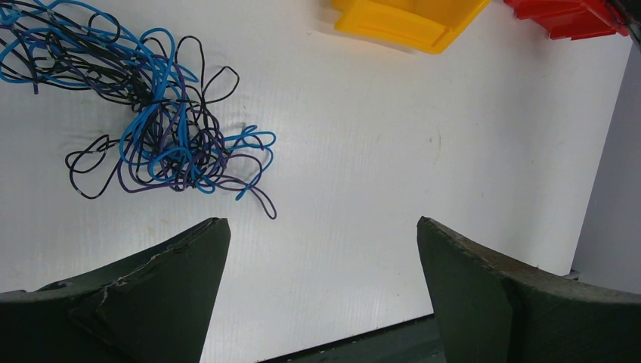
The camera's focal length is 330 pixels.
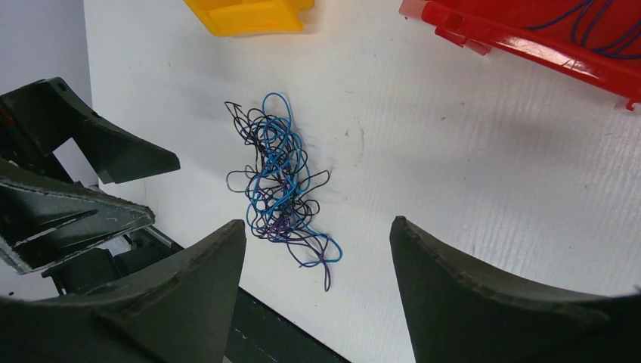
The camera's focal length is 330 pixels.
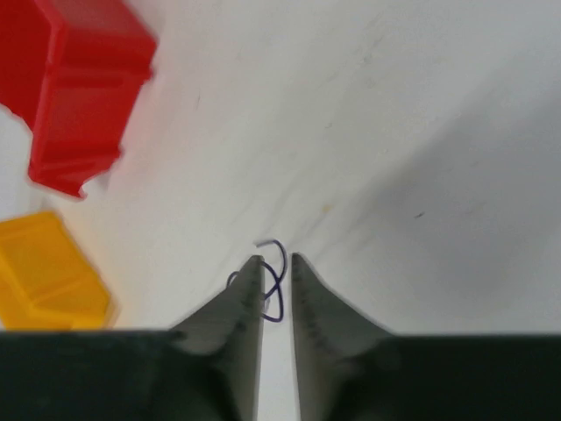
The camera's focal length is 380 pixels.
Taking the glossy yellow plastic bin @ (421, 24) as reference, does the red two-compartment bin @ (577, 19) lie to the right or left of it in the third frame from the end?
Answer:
right
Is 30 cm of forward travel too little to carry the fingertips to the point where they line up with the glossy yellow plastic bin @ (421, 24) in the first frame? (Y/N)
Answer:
N
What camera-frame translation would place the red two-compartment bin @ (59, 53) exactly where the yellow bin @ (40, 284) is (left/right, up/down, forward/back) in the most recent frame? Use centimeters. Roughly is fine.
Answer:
12 cm to the left; 17 cm down; 16 cm forward
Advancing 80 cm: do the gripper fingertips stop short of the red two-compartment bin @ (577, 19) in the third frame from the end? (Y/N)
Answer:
N
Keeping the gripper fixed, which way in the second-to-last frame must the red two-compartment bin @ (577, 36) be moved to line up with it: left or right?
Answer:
left
